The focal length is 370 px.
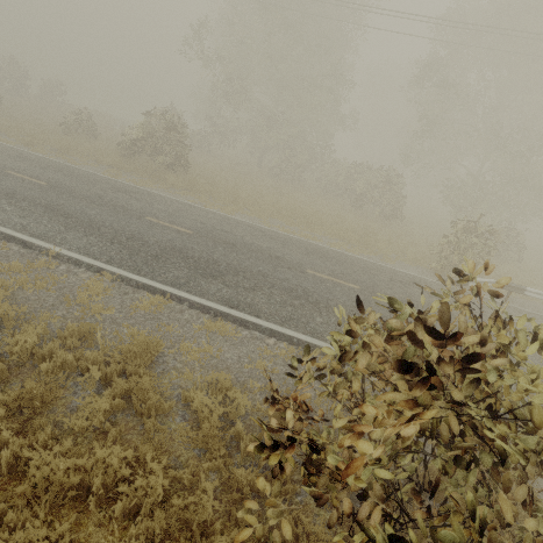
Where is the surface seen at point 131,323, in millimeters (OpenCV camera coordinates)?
(-2761, 1007, 7993)

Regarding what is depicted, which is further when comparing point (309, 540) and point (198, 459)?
point (198, 459)

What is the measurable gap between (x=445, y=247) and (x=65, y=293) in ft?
46.4

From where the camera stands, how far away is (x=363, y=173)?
999 inches

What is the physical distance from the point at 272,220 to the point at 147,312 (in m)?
10.1

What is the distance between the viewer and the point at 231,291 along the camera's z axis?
970 cm

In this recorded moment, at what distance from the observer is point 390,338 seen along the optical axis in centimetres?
328

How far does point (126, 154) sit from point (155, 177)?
13.2 feet

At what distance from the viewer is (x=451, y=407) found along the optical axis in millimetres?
2933

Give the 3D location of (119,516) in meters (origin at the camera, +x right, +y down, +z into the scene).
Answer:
(-1.67, 2.73, 4.66)

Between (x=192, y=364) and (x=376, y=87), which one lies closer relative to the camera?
(x=192, y=364)

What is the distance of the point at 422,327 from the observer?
2612mm

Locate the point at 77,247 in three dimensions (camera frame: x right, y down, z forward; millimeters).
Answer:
(-4959, -698, 10227)

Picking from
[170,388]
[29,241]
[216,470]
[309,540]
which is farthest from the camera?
[29,241]

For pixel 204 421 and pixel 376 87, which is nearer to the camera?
pixel 204 421

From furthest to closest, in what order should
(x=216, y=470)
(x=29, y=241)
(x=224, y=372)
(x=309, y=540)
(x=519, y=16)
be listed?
(x=519, y=16), (x=29, y=241), (x=224, y=372), (x=216, y=470), (x=309, y=540)

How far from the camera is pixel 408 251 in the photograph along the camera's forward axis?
53.8 feet

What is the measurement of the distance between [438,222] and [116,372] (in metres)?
24.8

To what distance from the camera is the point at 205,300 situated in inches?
358

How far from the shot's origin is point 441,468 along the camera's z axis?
3.49 meters
